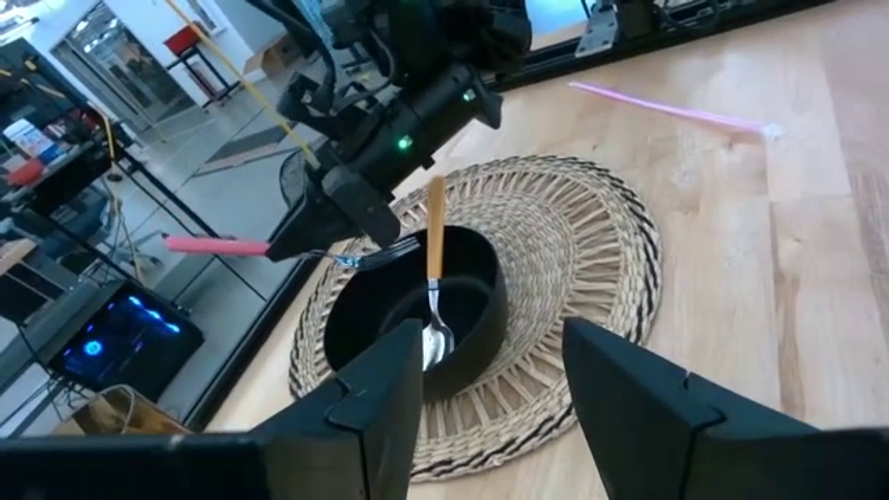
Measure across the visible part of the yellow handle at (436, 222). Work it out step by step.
Real size: about 8.7 cm
Edge pixels: (435, 278), (437, 177)
Apparent size = sqrt((437 - 435)^2 + (278 - 177)^2) = 101 px
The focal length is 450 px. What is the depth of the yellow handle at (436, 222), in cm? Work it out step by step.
Distance = focal length * real size / apparent size = 450 * 8.7 / 101 = 38.8 cm
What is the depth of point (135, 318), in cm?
232.3
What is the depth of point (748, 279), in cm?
30.3
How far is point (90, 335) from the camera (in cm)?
219.2
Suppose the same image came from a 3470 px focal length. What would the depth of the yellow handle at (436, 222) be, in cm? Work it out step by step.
Distance = focal length * real size / apparent size = 3470 * 8.7 / 101 = 298.9 cm
